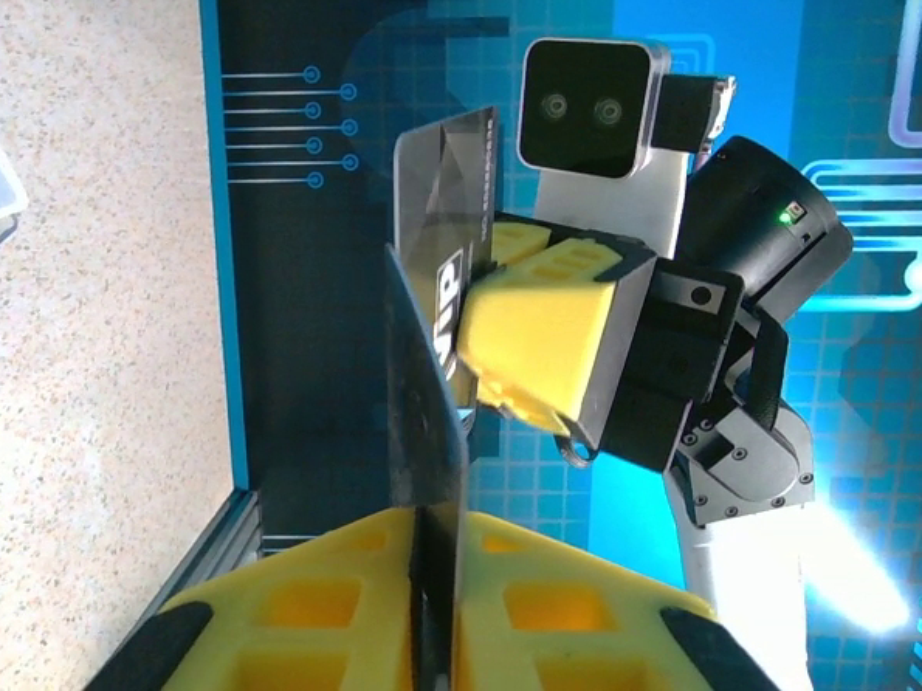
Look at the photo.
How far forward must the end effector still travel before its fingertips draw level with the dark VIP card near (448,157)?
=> approx. 45 mm
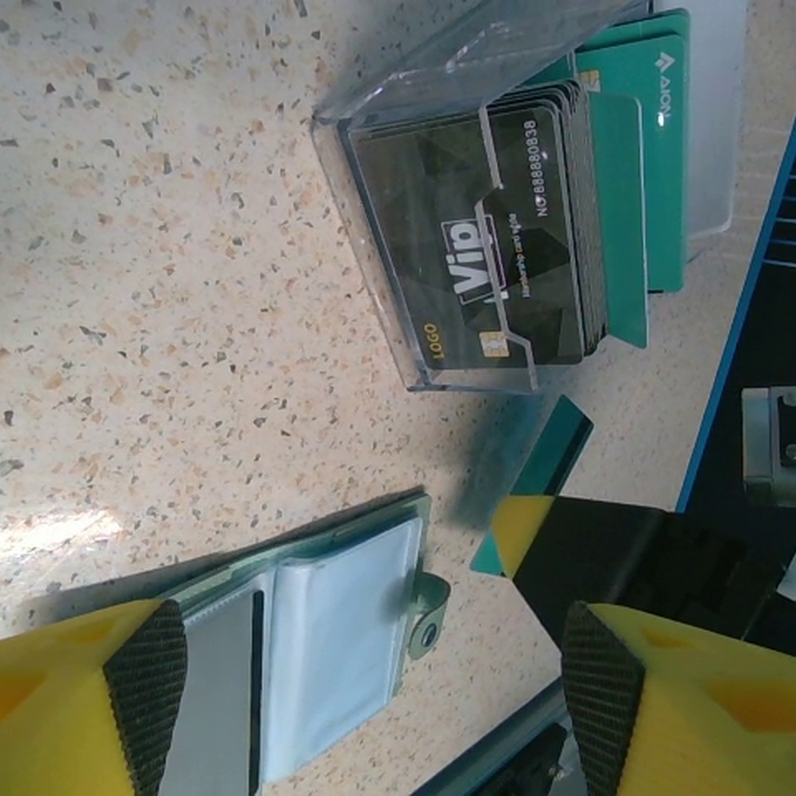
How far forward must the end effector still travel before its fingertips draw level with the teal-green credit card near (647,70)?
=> approx. 141 mm
